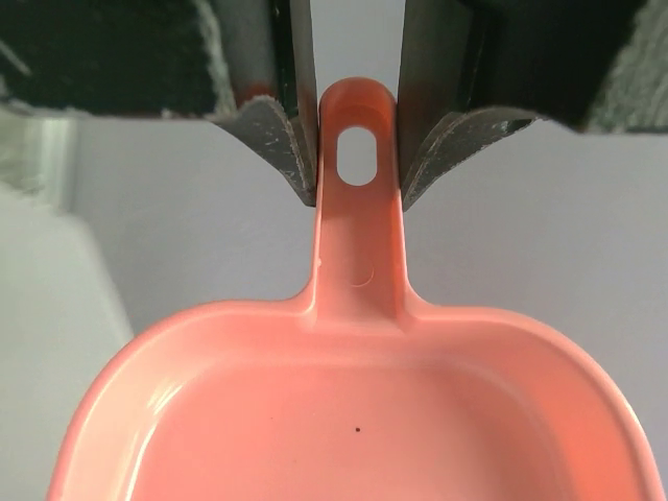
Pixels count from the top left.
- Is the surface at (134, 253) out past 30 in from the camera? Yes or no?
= No.
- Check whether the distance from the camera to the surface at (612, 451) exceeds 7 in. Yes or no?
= No.
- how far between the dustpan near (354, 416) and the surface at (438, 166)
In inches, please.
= 2.8
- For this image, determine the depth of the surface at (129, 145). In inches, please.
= 16.0
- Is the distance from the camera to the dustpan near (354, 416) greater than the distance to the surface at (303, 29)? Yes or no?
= Yes.
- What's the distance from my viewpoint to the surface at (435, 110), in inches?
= 3.0
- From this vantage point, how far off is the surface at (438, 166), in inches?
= 3.9
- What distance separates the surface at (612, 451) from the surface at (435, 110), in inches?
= 3.6
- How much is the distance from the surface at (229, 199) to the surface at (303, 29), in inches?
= 9.8
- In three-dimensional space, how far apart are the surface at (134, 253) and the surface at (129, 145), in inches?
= 4.3
